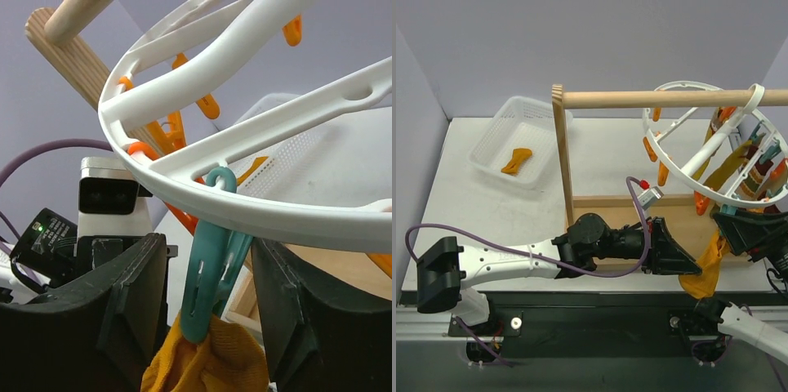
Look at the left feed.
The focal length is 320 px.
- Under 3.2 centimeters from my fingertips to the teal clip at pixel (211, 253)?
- Yes
